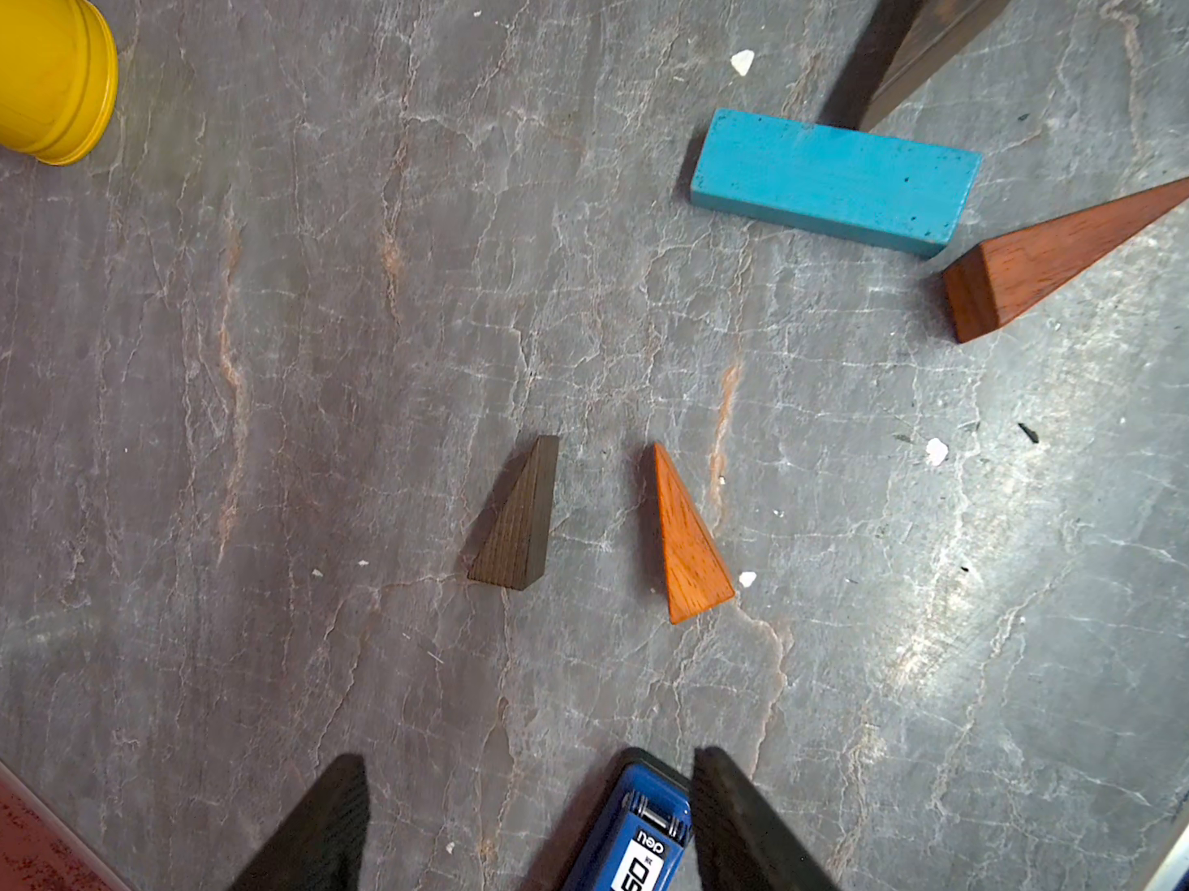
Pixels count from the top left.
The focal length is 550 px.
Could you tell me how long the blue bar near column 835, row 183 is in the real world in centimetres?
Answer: 8.9
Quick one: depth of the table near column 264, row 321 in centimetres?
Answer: 29.3
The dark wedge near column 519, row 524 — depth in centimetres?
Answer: 22.1
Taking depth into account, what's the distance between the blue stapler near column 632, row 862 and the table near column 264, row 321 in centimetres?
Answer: 29.1
